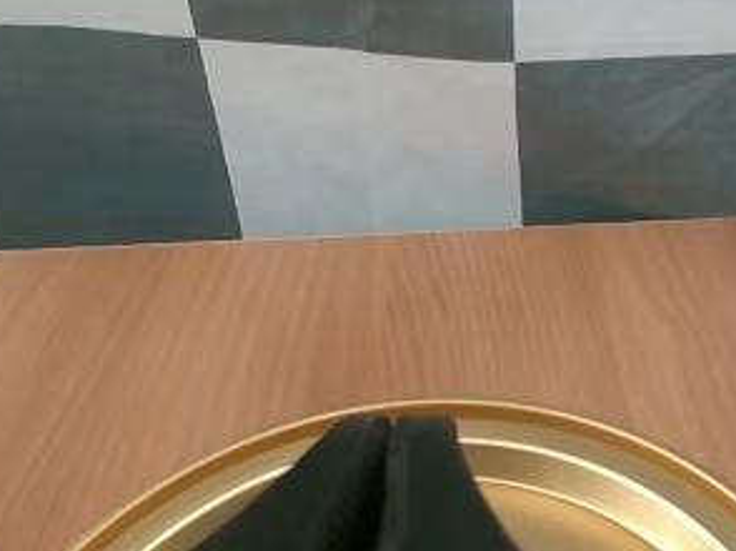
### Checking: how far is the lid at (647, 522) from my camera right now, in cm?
21.5

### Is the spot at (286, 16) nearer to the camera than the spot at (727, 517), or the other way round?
spot at (727, 517)

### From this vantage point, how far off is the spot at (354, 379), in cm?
37.6

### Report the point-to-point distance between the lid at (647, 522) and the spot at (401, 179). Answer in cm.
29.2

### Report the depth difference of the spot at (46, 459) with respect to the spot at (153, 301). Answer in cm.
-7.7

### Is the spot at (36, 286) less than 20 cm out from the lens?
no

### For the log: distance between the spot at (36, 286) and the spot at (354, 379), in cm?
16.6

